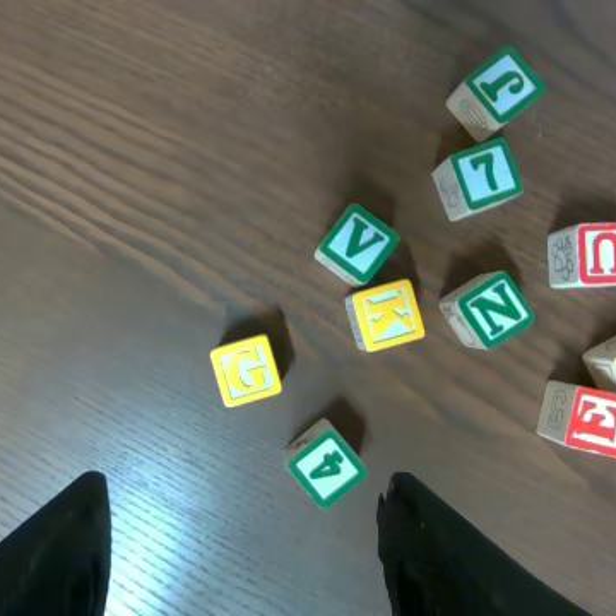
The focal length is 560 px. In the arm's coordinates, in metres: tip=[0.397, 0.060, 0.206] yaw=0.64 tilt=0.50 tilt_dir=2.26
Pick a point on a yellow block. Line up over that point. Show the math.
Yellow block: at (245, 368)
Where the gripper would land: (246, 394)
Gap right in the image: about 0.000 m
Gap up in the image: about 0.013 m
Image right, in the arm's axes = (cos(yaw), sin(yaw)) = (cos(0.64), sin(0.64)) = (0.802, 0.597)
Image up, in the arm's axes = (-sin(yaw), cos(yaw)) = (-0.597, 0.802)
Move = gap right * image right + gap up * image up = 0.000 * (0.802, 0.597) + 0.013 * (-0.597, 0.802) = (-0.008, 0.010) m
Target = tip + move = (0.397, 0.060) + (-0.008, 0.010) = (0.389, 0.070) m
Distance to move = sqrt((-0.008)^2 + 0.010^2) = 0.013 m
Lined up to begin with (within 0.02 m)? 0.013 < 0.02, so yes
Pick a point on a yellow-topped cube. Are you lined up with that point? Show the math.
Yellow-topped cube: at (382, 307)
Where the gripper would land: (246, 394)
Gap right in the image: about 0.067 m
Gap up in the image: about 0.043 m
Image right, in the arm's axes = (cos(yaw), sin(yaw)) = (cos(0.64), sin(0.64)) = (0.802, 0.597)
Image up, in the arm's axes = (-sin(yaw), cos(yaw)) = (-0.597, 0.802)
Move = gap right * image right + gap up * image up = 0.067 * (0.802, 0.597) + 0.043 * (-0.597, 0.802) = (0.028, 0.074) m
Target = tip + move = (0.397, 0.060) + (0.028, 0.074) = (0.425, 0.134) m
Distance to move = sqrt(0.028^2 + 0.074^2) = 0.079 m
Lined up (within 0.02 m)? 0.079 >= 0.02, so no
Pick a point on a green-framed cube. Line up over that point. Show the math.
Green-framed cube: at (360, 242)
Where the gripper would land: (246, 394)
Gap right in the image: about 0.055 m
Gap up in the image: about 0.076 m
Image right, in the arm's axes = (cos(yaw), sin(yaw)) = (cos(0.64), sin(0.64)) = (0.802, 0.597)
Image up, in the arm's axes = (-sin(yaw), cos(yaw)) = (-0.597, 0.802)
Move = gap right * image right + gap up * image up = 0.055 * (0.802, 0.597) + 0.076 * (-0.597, 0.802) = (-0.001, 0.094) m
Target = tip + move = (0.397, 0.060) + (-0.001, 0.094) = (0.396, 0.154) m
Distance to move = sqrt((-0.001)^2 + 0.094^2) = 0.094 m
Lined up to begin with (within 0.02 m)? 0.094 >= 0.02, so no
